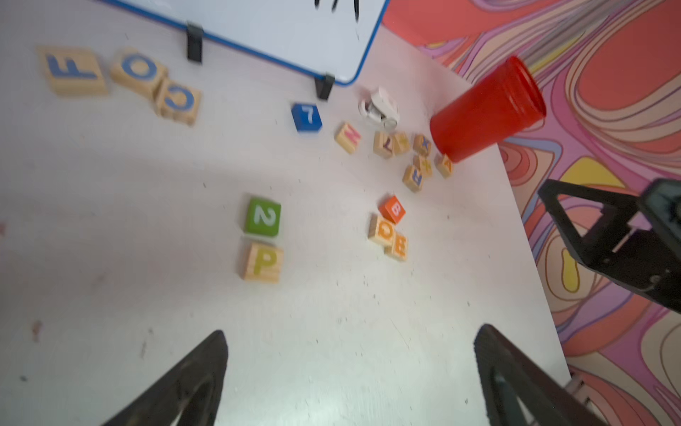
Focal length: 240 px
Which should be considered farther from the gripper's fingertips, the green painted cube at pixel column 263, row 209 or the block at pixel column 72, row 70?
the block

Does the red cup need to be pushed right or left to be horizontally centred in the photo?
left

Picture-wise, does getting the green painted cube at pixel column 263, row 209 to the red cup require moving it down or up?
up

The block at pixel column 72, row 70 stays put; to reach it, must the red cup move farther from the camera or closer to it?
closer

